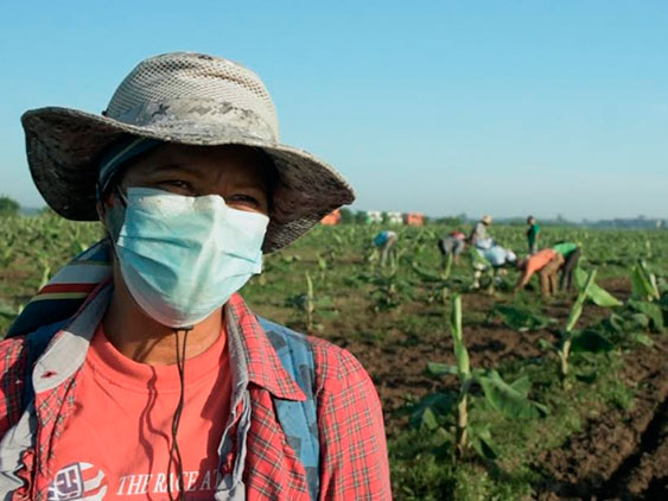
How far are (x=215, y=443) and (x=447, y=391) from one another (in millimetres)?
4992

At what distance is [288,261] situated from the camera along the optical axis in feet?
53.7

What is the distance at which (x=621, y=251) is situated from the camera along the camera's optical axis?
27.4 m

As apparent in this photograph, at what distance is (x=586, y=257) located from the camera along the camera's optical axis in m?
23.0

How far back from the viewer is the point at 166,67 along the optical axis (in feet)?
4.49

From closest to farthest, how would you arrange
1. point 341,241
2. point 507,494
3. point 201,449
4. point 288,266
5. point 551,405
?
point 201,449
point 507,494
point 551,405
point 288,266
point 341,241

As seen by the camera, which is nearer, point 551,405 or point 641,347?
point 551,405

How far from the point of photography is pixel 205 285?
4.68 feet

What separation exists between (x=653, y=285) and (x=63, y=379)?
9.09m

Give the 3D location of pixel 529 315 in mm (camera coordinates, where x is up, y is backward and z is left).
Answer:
(-564, -5565, -1706)

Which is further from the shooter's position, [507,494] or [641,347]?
[641,347]

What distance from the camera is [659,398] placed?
5.98 meters

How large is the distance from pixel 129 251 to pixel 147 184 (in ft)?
0.50

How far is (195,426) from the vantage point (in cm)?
135

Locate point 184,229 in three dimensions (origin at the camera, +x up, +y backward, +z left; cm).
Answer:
(5, -141, 33)

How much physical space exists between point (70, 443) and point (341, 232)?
32.3 meters

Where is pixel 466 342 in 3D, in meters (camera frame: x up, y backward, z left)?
(-1.21, -8.40, -1.75)

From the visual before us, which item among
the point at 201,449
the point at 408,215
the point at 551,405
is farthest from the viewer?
the point at 408,215

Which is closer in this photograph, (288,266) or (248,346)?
(248,346)

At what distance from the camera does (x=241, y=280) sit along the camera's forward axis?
1504mm

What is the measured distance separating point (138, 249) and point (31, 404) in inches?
14.7

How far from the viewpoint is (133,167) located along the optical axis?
1.40m

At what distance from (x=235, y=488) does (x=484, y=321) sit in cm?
885
